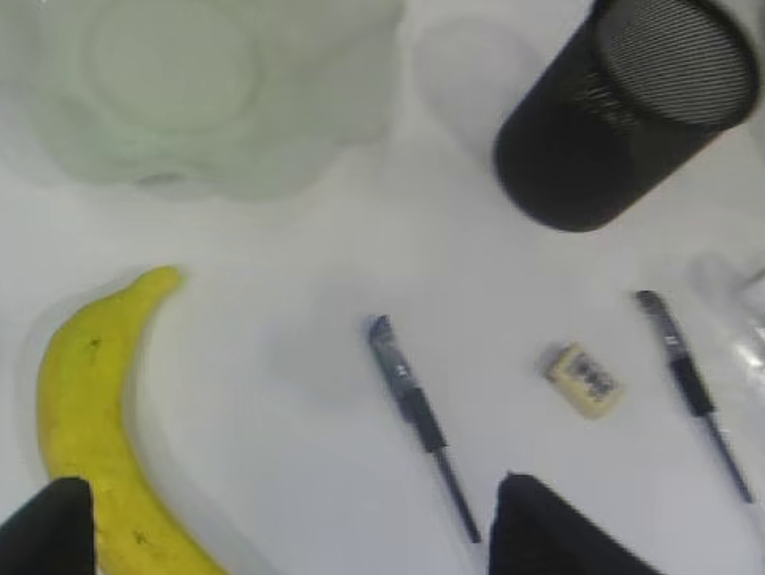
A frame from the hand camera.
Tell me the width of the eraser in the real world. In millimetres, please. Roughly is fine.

25 millimeters

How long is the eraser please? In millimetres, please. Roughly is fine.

36 millimeters

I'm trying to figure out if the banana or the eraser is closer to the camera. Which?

the banana

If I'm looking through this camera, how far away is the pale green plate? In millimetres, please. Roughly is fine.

405 millimeters

